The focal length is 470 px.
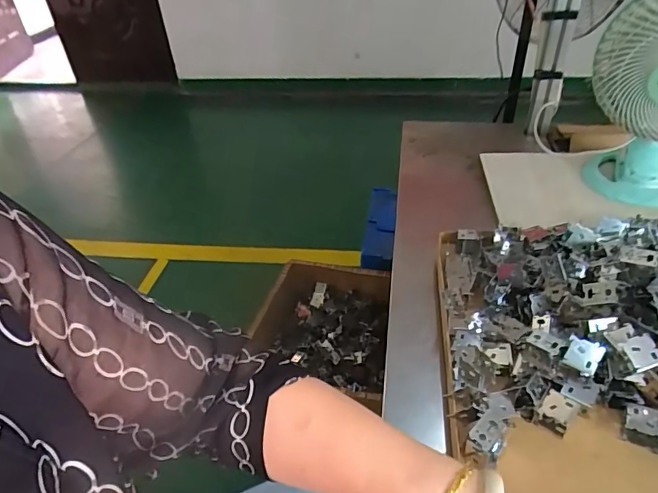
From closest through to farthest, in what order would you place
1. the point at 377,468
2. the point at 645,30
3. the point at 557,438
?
the point at 377,468 < the point at 557,438 < the point at 645,30

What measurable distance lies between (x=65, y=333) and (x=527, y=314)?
0.460 meters

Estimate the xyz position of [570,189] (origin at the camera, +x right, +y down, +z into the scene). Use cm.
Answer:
(43.9, -10.1, 84.3)

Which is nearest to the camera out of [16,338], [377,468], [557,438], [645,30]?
[16,338]

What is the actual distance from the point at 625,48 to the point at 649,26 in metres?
0.037

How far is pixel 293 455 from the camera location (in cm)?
31.5

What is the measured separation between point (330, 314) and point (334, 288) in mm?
125

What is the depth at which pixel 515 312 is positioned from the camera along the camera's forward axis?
546 millimetres

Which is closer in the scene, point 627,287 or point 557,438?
point 557,438

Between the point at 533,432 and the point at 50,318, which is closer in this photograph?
the point at 50,318

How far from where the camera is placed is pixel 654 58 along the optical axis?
2.225 feet

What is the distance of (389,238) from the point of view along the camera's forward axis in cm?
156.6

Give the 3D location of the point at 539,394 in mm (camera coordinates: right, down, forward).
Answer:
(207, 146, 444)

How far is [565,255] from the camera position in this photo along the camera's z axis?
56.4cm

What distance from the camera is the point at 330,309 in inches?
52.15

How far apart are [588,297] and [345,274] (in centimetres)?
91.9

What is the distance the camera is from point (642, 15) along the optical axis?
2.343 ft

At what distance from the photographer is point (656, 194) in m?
0.809

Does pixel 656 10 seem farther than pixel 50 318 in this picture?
Yes

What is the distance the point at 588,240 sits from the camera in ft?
1.888

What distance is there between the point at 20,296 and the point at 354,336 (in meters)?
1.108

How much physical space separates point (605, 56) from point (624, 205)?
24.5 centimetres

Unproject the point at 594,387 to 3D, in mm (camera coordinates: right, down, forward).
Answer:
(262, 140, 442)
